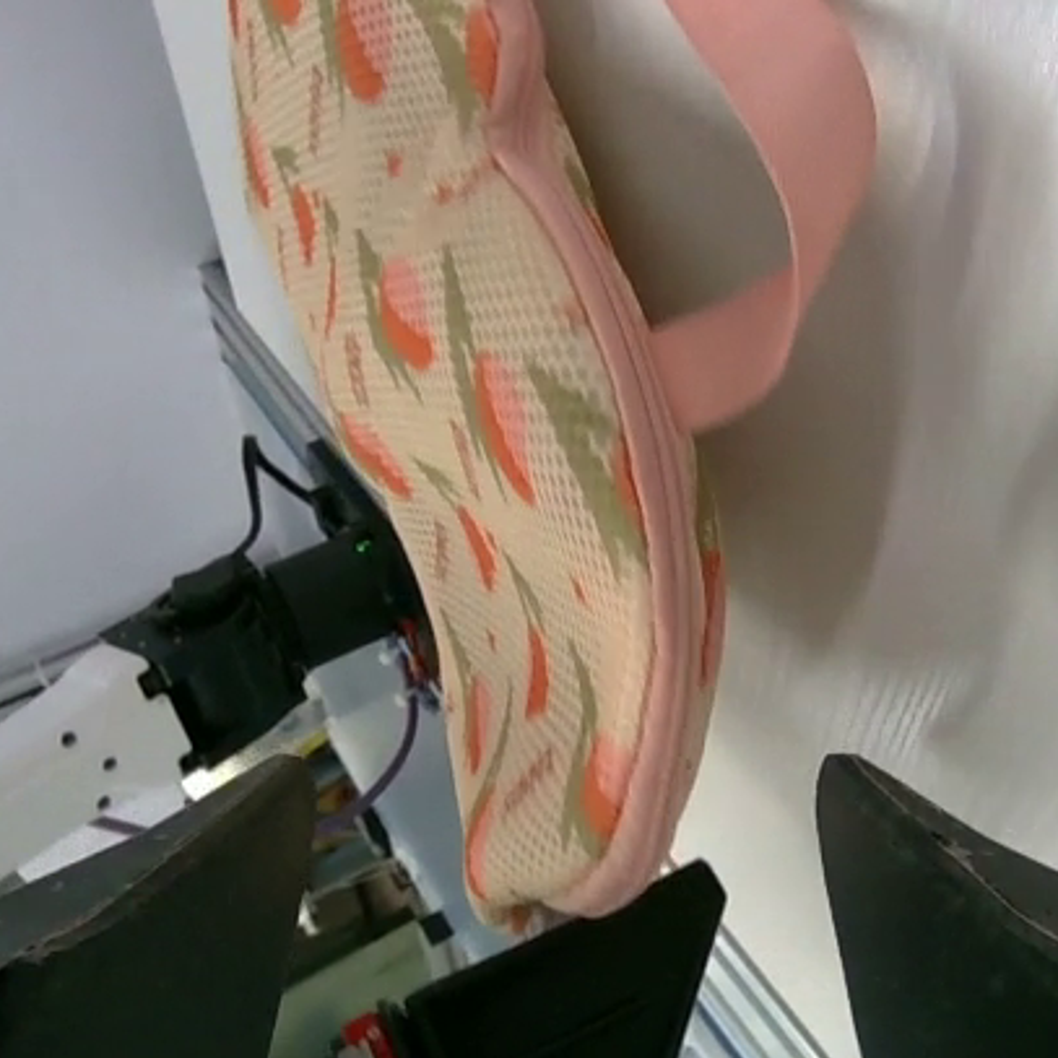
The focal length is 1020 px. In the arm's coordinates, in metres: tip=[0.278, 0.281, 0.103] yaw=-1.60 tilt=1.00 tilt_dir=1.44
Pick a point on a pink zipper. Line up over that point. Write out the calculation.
Pink zipper: at (518, 128)
Spot straight below the gripper: (990, 554)
Gap right in the image ≈ -0.094 m
Gap up in the image ≈ 0.054 m
Image right, in the arm's axes = (cos(yaw), sin(yaw)) = (cos(-1.60), sin(-1.60)) = (-0.029, -1.000)
Image up, in the arm's axes = (-sin(yaw), cos(yaw)) = (1.000, -0.029)
Move = gap right · image right + gap up · image up = -0.094 · (-0.029, -1.000) + 0.054 · (1.000, -0.029) = (0.057, 0.092) m
New position = tip + move = (0.278, 0.281) + (0.057, 0.092) = (0.335, 0.373) m
Length of the move = √(0.057² + 0.092²) = 0.108 m
Lined up before moving (within 0.02 m)? 0.108 ≥ 0.02, so no
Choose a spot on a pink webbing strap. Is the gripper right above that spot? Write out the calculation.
Pink webbing strap: at (783, 58)
Spot straight below the gripper: (990, 554)
Gap right in the image ≈ -0.058 m
Gap up in the image ≈ 0.070 m
Image right, in the arm's axes = (cos(yaw), sin(yaw)) = (cos(-1.60), sin(-1.60)) = (-0.029, -1.000)
Image up, in the arm's axes = (-sin(yaw), cos(yaw)) = (1.000, -0.029)
Move = gap right · image right + gap up · image up = -0.058 · (-0.029, -1.000) + 0.070 · (1.000, -0.029) = (0.072, 0.056) m
New position = tip + move = (0.278, 0.281) + (0.072, 0.056) = (0.350, 0.337) m
Length of the move = √(0.072² + 0.056²) = 0.091 m
Lined up (within 0.02 m)? 0.091 ≥ 0.02, so no
